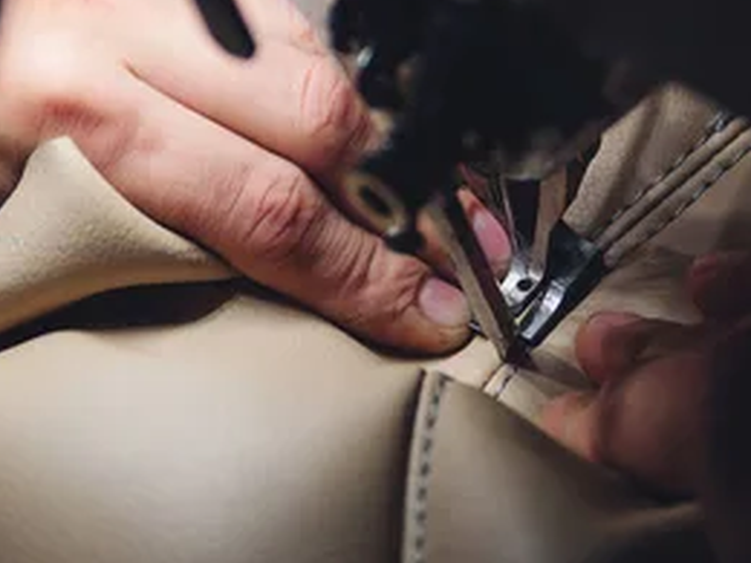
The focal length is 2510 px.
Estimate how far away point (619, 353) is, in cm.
53.5
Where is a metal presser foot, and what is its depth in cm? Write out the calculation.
Location: (530, 264)
Edge pixels: (515, 180), (524, 362)
Size in the image = sqrt((524 - 515)^2 + (362 - 180)^2) = 182 px
Real size: about 4.0 cm
Depth = focal length * real size / size in the image = 2510 * 4.0 / 182 = 55.2 cm
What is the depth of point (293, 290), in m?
0.529
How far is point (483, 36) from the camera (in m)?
0.432
